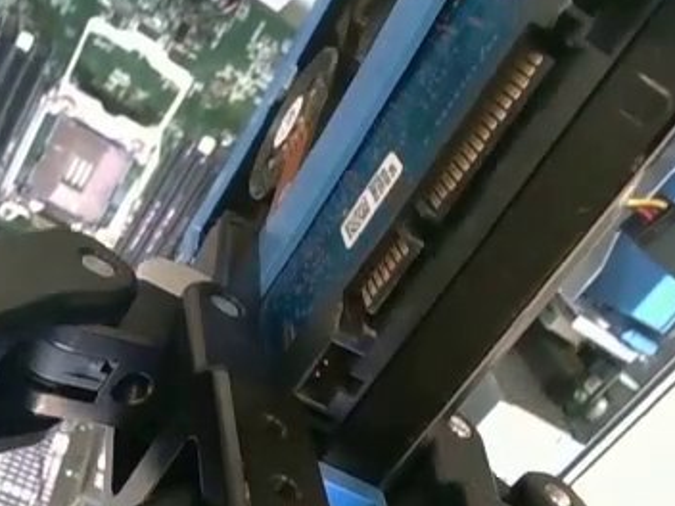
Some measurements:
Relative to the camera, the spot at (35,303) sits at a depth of 91 mm.
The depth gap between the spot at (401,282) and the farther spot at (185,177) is 376 mm.
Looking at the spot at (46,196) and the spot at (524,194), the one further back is the spot at (46,196).
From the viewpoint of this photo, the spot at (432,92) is 114 mm away.
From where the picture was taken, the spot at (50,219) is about 486 mm away.
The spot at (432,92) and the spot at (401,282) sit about 29 mm from each other.
